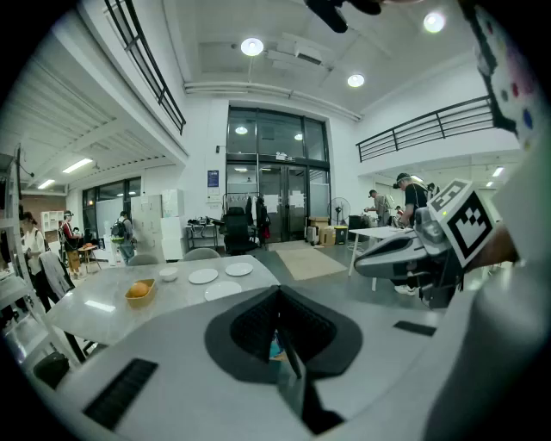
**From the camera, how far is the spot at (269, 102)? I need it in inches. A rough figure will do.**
Estimated at 127 inches.

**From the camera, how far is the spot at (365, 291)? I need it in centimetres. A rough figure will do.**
About 135 centimetres.

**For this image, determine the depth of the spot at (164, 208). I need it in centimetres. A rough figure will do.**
About 249 centimetres.

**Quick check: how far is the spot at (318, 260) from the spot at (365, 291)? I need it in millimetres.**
The distance is about 1195 millimetres.

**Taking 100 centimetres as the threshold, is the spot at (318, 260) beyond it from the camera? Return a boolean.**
True

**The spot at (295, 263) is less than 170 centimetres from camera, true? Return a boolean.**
False

